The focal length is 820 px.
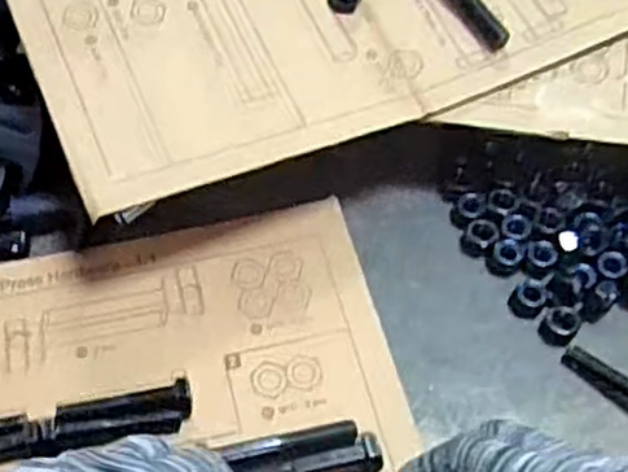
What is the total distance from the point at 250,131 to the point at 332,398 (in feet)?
0.432

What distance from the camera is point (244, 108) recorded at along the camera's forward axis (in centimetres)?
40.4

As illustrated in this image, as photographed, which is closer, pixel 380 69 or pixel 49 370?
pixel 49 370

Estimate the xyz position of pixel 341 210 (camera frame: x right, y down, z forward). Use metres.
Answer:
(0.013, -0.012, 0.430)

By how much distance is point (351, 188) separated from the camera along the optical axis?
1.451ft

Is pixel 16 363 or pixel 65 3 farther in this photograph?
pixel 65 3

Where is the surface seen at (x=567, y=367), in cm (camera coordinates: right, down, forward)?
(11.5, 6.1, 39.1)

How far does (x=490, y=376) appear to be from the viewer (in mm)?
388

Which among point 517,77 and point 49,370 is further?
point 517,77

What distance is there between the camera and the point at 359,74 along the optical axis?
16.65 inches

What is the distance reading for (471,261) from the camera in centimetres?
42.4

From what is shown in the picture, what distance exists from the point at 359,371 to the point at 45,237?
0.584 ft

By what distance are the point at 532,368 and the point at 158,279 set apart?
182 mm

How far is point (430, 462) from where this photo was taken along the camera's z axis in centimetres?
31.1

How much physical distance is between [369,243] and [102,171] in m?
0.140

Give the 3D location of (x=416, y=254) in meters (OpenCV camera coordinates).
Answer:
(0.050, 0.010, 0.426)

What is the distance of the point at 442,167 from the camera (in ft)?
1.492

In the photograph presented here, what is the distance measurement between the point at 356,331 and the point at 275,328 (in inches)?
1.51

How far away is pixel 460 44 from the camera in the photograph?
0.433m

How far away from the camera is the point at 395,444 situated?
0.359 metres

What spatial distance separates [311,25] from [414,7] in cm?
5.5
